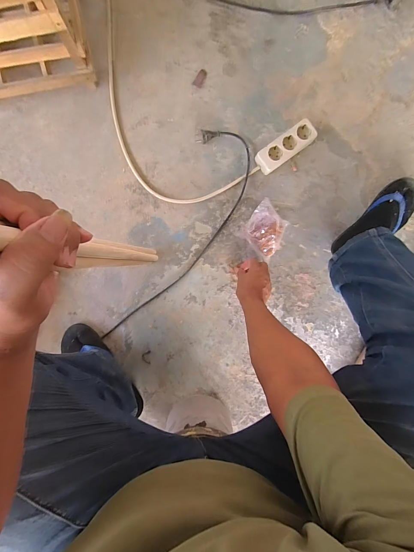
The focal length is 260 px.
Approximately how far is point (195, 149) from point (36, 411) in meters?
0.657

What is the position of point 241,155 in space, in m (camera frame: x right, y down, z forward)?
(0.093, -0.320, 0.697)

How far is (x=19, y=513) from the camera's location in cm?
28.6

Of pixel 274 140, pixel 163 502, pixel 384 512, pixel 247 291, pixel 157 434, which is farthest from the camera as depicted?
pixel 274 140

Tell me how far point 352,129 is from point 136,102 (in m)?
0.581

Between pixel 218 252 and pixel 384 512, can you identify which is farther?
pixel 218 252

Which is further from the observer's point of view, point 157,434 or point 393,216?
point 393,216

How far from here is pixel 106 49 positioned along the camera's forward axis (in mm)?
667

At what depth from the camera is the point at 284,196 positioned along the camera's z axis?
0.714 meters

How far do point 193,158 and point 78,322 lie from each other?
0.534 m

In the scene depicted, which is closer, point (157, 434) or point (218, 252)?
point (157, 434)

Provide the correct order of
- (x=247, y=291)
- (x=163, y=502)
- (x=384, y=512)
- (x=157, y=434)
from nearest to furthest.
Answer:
1. (x=384, y=512)
2. (x=163, y=502)
3. (x=157, y=434)
4. (x=247, y=291)

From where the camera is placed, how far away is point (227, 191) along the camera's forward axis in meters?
0.702

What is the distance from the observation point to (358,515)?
194 mm

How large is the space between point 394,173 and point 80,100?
86.1 cm

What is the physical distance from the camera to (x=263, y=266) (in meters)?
0.662

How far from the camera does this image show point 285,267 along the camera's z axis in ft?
2.371

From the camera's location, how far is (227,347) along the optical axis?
714 millimetres

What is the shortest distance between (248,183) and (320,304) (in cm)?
38.4

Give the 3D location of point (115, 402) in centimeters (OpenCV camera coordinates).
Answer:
(-18.9, 26.0, 53.8)

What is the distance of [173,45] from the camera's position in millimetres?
684

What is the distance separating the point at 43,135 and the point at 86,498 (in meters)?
0.781

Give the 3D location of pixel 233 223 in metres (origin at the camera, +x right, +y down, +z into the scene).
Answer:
(0.071, -0.143, 0.708)
